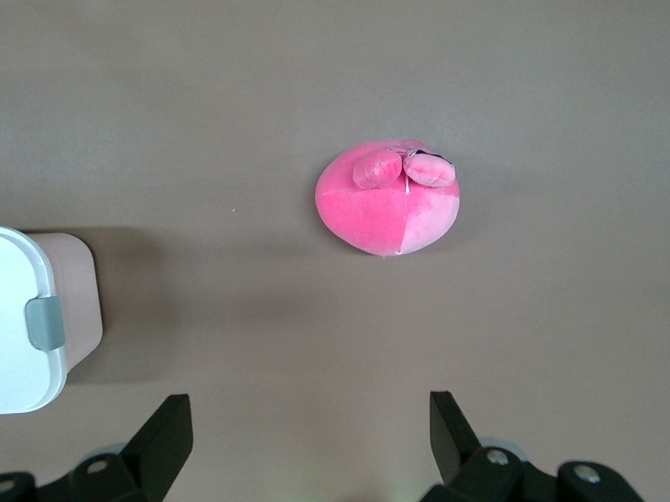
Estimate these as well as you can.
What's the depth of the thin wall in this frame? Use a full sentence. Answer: I don't see the thin wall anywhere in the frame.
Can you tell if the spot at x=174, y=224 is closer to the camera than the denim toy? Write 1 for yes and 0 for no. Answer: I'd need a view that shows the denim toy, and this one doesn't.
Report the depth value at the toy. Tell me briefly. Answer: I'd estimate 18.2 inches.
